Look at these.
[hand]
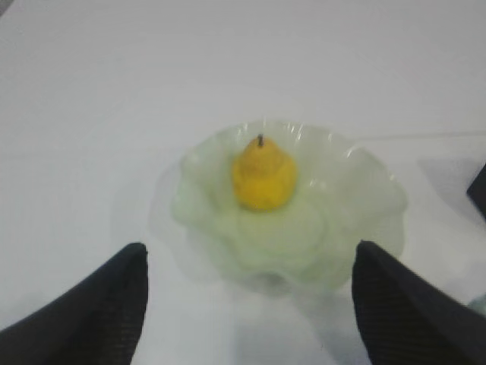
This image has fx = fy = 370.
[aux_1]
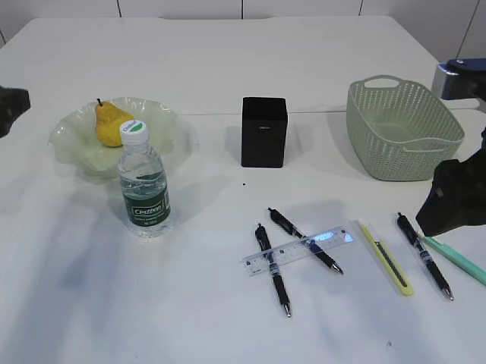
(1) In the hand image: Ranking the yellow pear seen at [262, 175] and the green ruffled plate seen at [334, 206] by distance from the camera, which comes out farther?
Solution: the green ruffled plate
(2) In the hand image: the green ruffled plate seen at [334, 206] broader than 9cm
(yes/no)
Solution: yes
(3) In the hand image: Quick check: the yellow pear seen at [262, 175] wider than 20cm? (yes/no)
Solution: no
